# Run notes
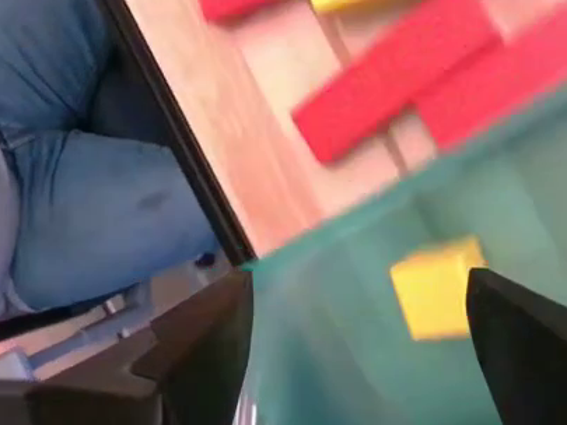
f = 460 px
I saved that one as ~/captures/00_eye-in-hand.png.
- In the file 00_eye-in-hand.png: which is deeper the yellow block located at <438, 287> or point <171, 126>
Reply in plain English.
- Between point <171, 126> and the yellow block located at <438, 287>, the one that lies farther from the camera is point <171, 126>.
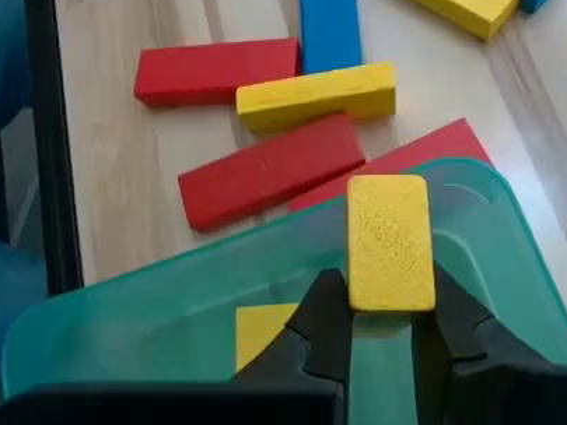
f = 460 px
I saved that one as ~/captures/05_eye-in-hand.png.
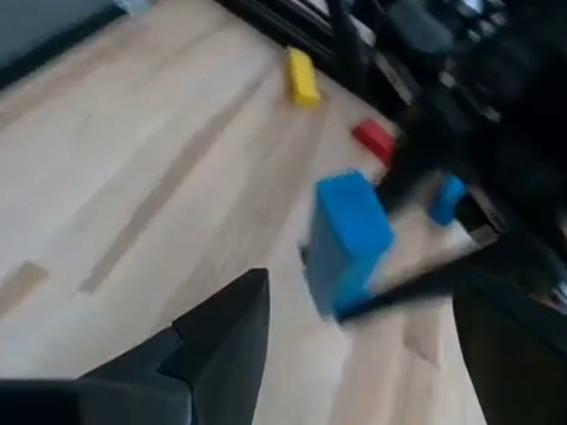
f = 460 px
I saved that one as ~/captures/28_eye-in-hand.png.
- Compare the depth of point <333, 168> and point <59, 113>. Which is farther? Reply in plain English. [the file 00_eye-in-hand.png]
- Out of point <333, 168> and point <59, 113>, the one further from the camera is point <59, 113>.
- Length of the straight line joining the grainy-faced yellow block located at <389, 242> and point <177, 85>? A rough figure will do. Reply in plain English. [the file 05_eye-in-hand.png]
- The actual distance between the grainy-faced yellow block located at <389, 242> and point <177, 85> is close to 7 inches.
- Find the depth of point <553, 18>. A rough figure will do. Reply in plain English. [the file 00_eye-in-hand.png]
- The range from the camera to point <553, 18> is 6 inches.
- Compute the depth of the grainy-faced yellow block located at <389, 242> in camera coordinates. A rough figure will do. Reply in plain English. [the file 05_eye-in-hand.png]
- The camera depth at the grainy-faced yellow block located at <389, 242> is 3 inches.
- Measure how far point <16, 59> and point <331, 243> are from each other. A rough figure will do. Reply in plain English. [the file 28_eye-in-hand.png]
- As the crow flies, point <16, 59> to point <331, 243> is 13 inches.
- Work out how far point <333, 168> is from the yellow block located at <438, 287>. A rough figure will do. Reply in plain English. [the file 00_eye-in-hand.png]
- The distance separating point <333, 168> and the yellow block located at <438, 287> is roughly 3 inches.
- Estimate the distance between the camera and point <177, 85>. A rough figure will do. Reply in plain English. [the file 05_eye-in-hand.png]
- The distance from the camera to point <177, 85> is 9 inches.
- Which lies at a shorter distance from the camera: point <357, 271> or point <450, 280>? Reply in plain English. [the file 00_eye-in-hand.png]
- From the camera's viewpoint, the closer of point <357, 271> and point <450, 280> is point <450, 280>.
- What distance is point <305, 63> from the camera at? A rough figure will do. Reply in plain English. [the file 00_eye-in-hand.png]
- The distance from the camera to point <305, 63> comes out to 9 inches.
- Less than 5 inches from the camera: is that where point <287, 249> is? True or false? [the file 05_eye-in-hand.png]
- False
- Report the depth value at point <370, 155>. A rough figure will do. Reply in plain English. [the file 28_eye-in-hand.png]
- Along the camera's viewing axis, point <370, 155> is 20 inches out.
